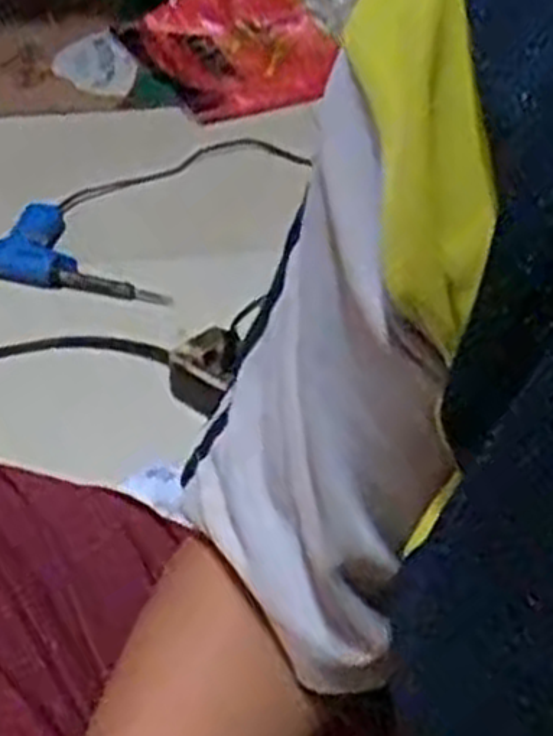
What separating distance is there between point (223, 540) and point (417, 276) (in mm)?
142

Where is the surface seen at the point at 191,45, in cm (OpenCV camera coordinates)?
(-10.4, -38.7, 133.5)

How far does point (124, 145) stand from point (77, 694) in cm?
99.3

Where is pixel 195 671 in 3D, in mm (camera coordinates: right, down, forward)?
(-27, 102, 365)

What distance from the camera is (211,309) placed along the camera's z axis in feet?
3.114

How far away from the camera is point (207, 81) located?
4.123 ft

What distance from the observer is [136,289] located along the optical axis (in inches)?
37.23

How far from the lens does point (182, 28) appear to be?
1.352 m

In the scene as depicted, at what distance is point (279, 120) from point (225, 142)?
0.248 feet

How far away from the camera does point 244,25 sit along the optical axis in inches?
51.42

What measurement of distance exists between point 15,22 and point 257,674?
1.207 meters

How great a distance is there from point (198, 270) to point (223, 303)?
0.134ft

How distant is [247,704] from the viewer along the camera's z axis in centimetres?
36.0

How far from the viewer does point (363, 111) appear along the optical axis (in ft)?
0.849

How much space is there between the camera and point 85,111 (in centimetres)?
128.0

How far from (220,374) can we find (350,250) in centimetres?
55.0

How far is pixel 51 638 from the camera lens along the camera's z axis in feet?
1.391

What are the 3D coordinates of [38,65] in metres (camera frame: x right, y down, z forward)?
(-0.285, -0.360, 1.311)
